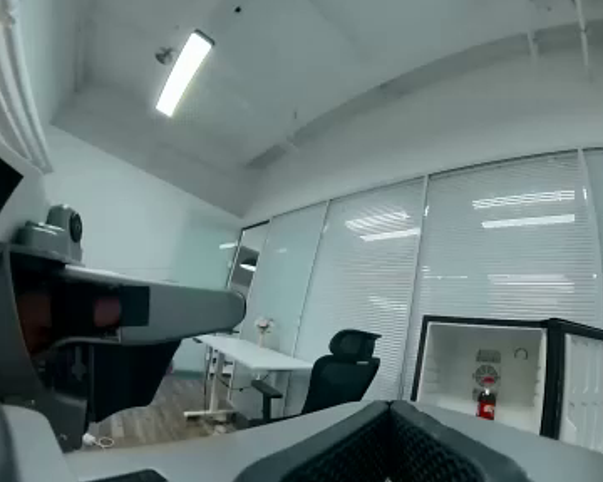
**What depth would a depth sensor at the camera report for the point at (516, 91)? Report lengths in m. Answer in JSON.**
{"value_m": 1.38}

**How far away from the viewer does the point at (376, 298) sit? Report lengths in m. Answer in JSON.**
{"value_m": 1.72}

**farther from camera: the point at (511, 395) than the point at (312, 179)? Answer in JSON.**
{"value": false}

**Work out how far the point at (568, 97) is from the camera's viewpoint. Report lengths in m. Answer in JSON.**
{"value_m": 1.02}

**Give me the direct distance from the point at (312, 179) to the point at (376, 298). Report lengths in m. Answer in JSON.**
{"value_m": 1.85}

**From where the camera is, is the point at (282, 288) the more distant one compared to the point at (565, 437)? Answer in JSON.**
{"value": true}

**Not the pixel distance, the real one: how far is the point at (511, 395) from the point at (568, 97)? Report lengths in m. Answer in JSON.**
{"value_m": 2.00}

